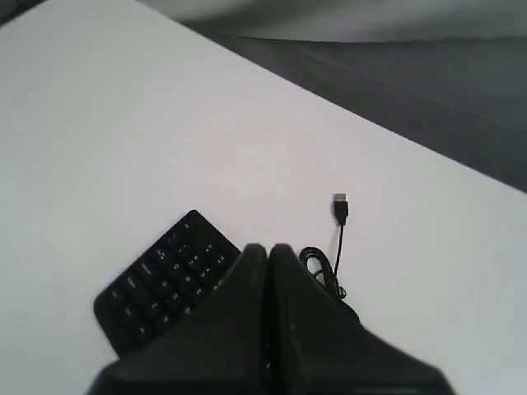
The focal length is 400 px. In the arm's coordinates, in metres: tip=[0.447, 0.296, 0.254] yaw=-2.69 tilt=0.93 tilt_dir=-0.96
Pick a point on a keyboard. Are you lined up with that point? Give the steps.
Keyboard: at (165, 281)
Spot straight below the gripper: (321, 387)
Error right in the image ≈ -0.146 m
Error up in the image ≈ 0.093 m
Image right, in the arm's axes = (cos(yaw), sin(yaw)) = (cos(-2.69), sin(-2.69)) = (-0.900, -0.436)
Image up, in the arm's axes = (-sin(yaw), cos(yaw)) = (0.436, -0.900)
Move = error right * image right + error up * image up = -0.146 * (-0.900, -0.436) + 0.093 * (0.436, -0.900) = (0.172, -0.020) m
Goal = tip + move = (0.447, 0.296) + (0.172, -0.020) = (0.619, 0.276) m
Distance to move = sqrt(0.172^2 + (-0.020)^2) = 0.173 m
Lined up (within 0.02 m)? 0.173 >= 0.02, so no
